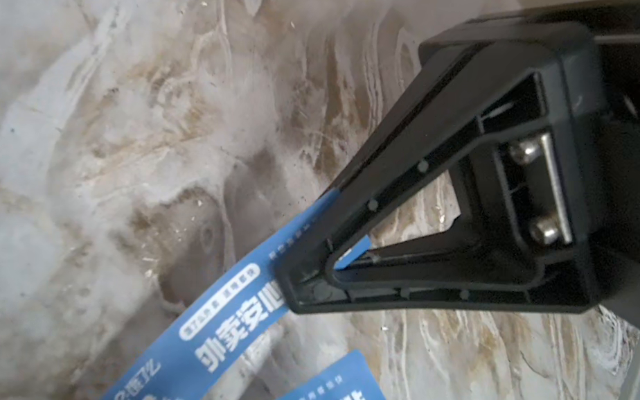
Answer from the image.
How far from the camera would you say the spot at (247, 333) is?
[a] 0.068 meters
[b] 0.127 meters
b

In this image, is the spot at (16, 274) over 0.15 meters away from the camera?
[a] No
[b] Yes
a

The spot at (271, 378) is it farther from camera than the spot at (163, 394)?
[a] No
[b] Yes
b

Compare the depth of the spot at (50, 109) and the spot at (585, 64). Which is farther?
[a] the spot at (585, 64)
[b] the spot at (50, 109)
b

